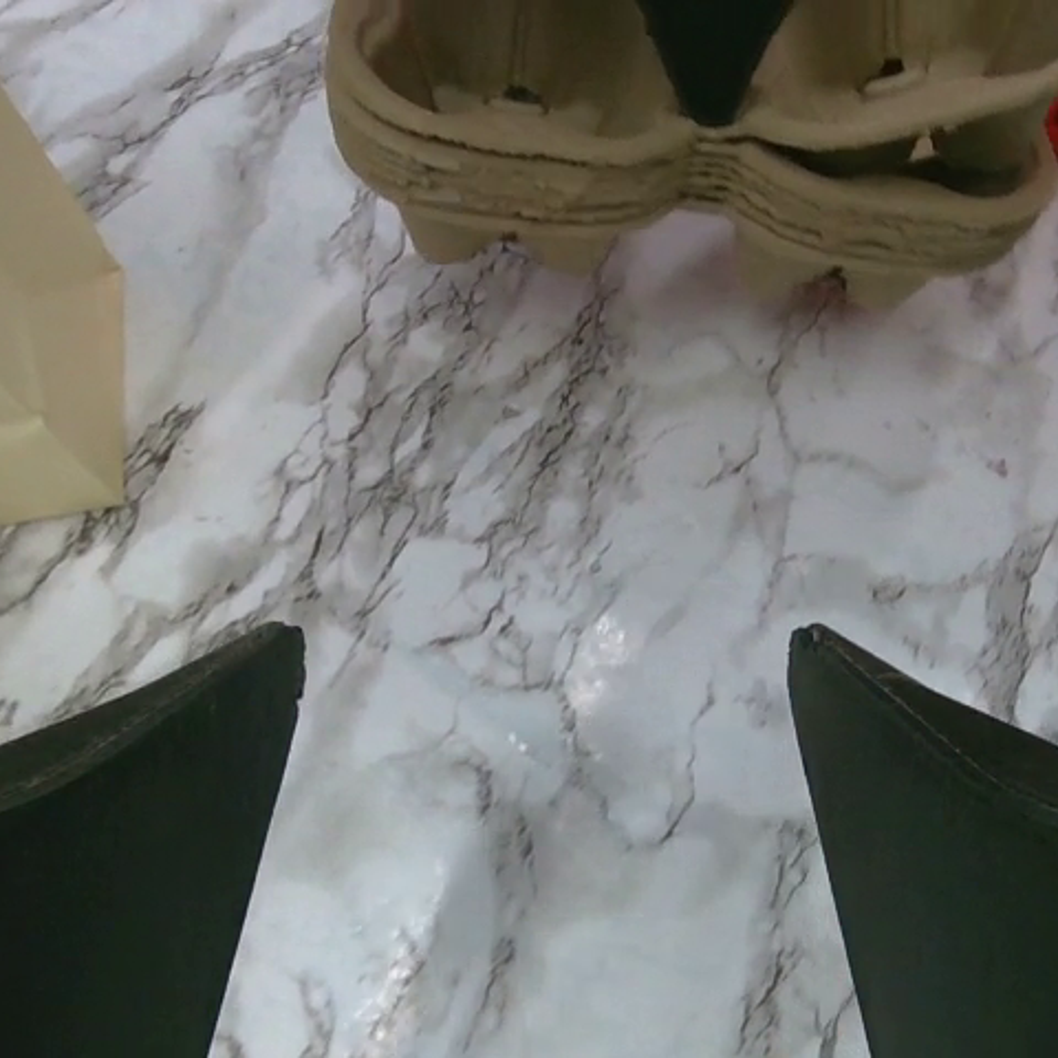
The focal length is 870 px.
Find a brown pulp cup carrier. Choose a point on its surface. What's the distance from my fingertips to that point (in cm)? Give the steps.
Where the fingertips would meet: at (541, 648), depth: about 14.9 cm
Brown pulp cup carrier: at (884, 159), depth: about 24.0 cm
Forward = object depth - fingertip depth = 24.0 - 14.9 = 9.1 cm
Right of the fingertips: about 9.2 cm
Down from the fingertips: about -12.5 cm
Straight-line distance = sqrt(forward^2 + right^2 + down^2) = sqrt(9.1^2 + 9.2^2 + (-12.5)^2) = 18.0 cm
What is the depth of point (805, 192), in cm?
23.7
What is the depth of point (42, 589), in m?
0.300
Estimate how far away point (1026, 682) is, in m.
0.289
